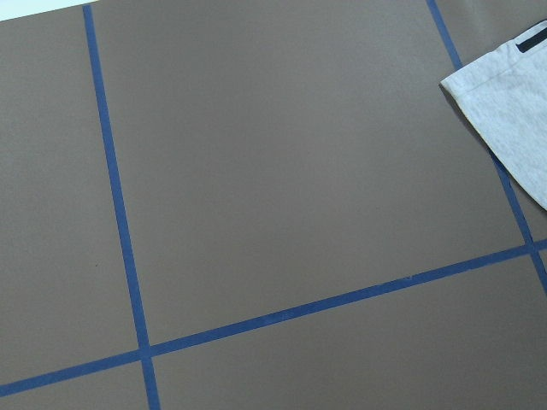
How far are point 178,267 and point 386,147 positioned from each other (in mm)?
255

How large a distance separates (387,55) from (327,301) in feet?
0.945

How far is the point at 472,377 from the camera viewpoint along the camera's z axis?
38.0 centimetres

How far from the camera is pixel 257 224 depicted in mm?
410

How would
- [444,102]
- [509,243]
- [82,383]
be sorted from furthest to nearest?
[444,102], [509,243], [82,383]

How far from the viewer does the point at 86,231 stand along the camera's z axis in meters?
0.404

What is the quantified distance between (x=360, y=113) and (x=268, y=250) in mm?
184

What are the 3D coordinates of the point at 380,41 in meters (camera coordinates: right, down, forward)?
(0.125, -0.194, 0.465)

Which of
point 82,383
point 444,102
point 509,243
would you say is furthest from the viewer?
point 444,102

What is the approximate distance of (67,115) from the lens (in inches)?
17.05

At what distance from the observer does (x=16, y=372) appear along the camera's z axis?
37.1 centimetres

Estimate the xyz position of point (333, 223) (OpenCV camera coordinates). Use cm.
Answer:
(6.2, 1.7, 41.2)

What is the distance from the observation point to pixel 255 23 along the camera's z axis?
0.466 meters

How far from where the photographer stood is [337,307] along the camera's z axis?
393 millimetres

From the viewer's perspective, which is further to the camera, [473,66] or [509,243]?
[473,66]

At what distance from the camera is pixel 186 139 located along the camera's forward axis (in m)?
0.430

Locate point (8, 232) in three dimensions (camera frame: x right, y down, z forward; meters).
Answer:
(-0.269, 0.026, 0.402)

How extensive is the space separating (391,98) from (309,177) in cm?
13.3

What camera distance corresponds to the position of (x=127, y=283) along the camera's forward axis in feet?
1.290

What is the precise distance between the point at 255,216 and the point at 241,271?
0.058m

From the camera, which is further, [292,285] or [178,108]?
[178,108]

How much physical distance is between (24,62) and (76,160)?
0.137 m

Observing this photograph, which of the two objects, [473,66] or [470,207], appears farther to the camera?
[473,66]
